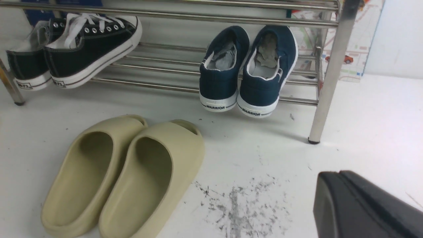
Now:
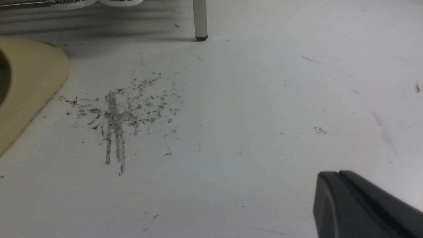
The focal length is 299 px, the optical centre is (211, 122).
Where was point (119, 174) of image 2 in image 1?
out of view
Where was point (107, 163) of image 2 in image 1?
out of view
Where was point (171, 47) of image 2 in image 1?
[286, 145]
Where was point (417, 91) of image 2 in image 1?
out of view
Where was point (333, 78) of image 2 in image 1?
out of view
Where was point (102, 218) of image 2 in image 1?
out of view
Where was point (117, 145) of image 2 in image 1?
out of view
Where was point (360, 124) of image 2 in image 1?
out of view
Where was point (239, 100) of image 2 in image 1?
hidden
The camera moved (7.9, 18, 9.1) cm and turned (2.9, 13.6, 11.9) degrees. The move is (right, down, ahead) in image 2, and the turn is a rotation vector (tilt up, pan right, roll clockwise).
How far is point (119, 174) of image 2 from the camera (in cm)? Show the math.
Match in image 1: out of view, so can't triangulate
Depth by eye ~ 29.6 cm
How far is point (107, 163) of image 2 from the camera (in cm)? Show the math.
Match in image 1: out of view, so can't triangulate
Depth by eye ~ 30.8 cm
